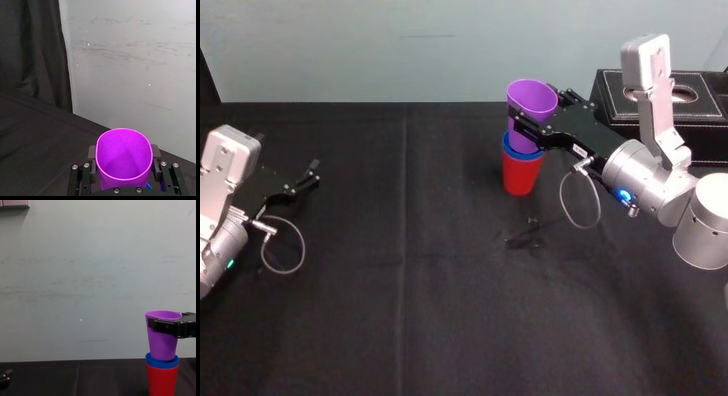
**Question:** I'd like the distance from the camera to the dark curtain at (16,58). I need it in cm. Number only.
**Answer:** 80.9

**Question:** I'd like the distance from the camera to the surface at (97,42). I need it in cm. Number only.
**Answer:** 77.8

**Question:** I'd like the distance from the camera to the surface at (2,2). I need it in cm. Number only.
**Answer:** 71.1

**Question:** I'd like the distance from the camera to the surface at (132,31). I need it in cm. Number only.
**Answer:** 65.6

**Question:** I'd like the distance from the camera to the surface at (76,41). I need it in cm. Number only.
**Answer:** 85.5

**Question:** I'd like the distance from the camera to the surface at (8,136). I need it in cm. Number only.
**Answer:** 49.6

